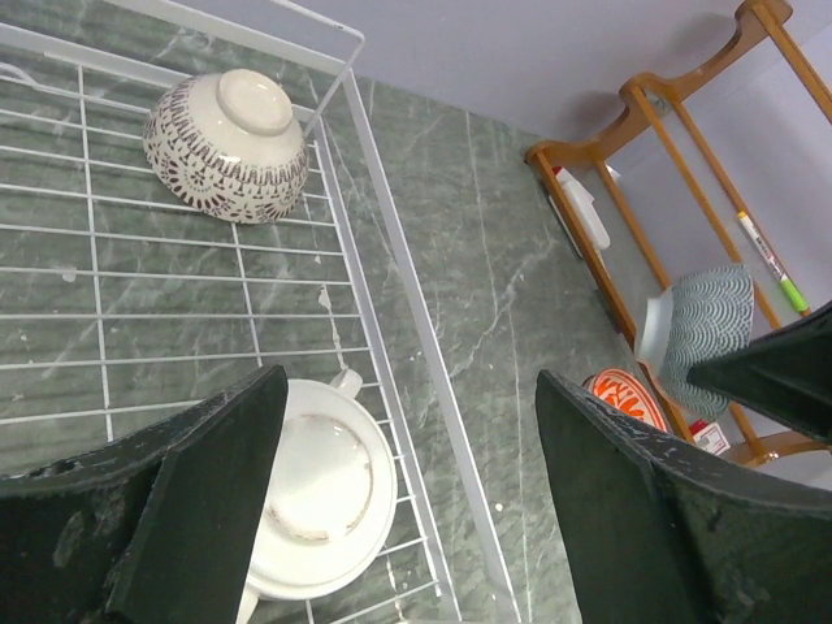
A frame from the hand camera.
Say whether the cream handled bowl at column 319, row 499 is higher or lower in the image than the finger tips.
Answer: lower
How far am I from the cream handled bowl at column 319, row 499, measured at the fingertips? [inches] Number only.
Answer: 5.0
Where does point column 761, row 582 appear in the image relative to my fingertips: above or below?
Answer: below
